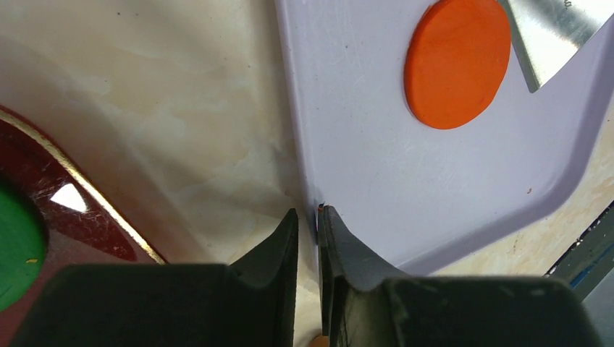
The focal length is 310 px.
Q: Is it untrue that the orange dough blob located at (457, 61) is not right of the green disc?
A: yes
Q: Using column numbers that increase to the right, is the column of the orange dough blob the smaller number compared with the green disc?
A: no
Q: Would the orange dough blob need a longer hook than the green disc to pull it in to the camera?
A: yes
